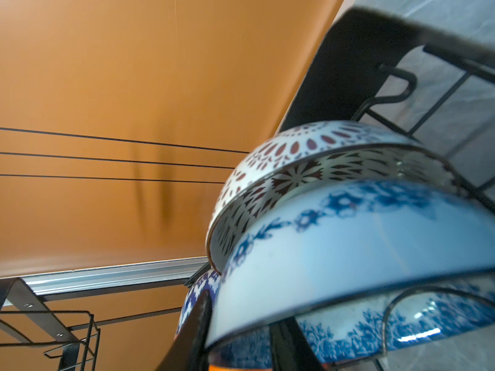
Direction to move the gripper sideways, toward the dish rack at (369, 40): right.
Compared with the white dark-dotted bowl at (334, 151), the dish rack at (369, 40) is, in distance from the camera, farther.
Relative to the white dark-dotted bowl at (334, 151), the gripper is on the left.
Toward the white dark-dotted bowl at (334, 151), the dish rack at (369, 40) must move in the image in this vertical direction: down.
